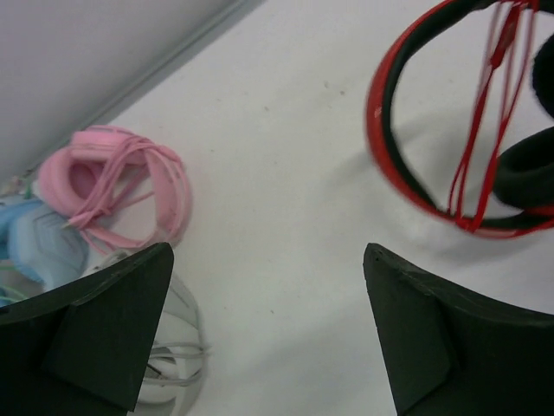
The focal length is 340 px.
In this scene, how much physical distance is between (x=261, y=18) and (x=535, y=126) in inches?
15.51

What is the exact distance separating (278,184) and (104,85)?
0.387 metres

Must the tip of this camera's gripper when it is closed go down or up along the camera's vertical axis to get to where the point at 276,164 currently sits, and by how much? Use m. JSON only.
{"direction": "up", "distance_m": 0.081}

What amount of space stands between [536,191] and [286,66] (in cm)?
35.9

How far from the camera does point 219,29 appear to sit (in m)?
0.545

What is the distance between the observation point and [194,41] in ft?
1.860

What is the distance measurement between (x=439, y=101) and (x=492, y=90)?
2.25 inches

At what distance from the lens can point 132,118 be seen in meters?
0.556

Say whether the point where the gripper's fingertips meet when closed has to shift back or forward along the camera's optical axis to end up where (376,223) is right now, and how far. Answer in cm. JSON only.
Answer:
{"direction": "forward", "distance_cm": 25.4}

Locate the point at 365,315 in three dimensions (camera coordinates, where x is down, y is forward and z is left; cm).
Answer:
(11.9, 38.8, -9.9)

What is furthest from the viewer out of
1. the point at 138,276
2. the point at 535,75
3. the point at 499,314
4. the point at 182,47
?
the point at 182,47

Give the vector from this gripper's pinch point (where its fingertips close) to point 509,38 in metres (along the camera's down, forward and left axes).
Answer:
(-0.142, 0.092, -0.172)

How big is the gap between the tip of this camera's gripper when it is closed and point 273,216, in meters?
0.297

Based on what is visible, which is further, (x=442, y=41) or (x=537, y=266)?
(x=442, y=41)

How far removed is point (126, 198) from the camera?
1.724ft

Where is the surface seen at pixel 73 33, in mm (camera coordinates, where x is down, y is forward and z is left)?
(-267, 499, 308)

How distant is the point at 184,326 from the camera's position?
0.400 m

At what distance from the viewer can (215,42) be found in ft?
1.742

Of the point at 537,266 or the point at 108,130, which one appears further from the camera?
the point at 108,130

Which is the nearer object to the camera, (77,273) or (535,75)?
(535,75)

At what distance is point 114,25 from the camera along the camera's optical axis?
0.515 metres

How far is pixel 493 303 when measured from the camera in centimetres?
7.9

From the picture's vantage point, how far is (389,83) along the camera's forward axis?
22.4 cm

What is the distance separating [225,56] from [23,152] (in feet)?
1.434

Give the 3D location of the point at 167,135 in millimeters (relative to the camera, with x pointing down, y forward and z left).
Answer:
(-120, 527, 175)

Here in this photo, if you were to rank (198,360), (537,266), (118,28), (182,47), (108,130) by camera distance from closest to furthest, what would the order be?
(537,266) → (198,360) → (108,130) → (118,28) → (182,47)

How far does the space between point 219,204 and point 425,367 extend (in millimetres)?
410
